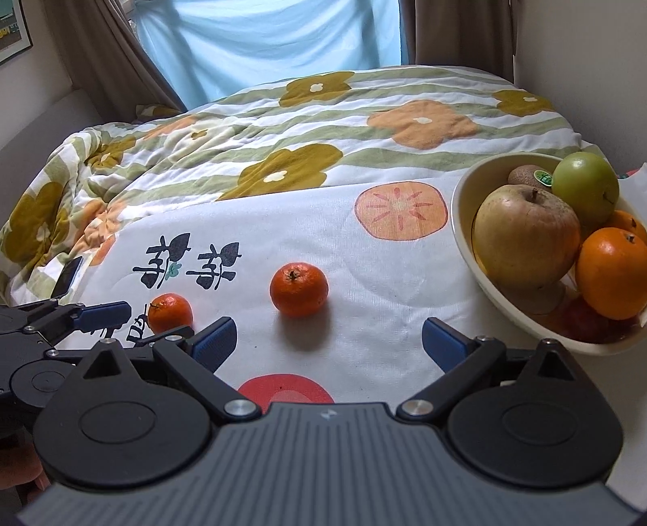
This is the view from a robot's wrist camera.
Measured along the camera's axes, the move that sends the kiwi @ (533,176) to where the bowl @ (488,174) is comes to 2.7 cm left, 0.6 cm up and 3.2 cm forward.
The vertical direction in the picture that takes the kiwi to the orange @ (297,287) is down.
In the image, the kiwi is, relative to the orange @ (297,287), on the right.
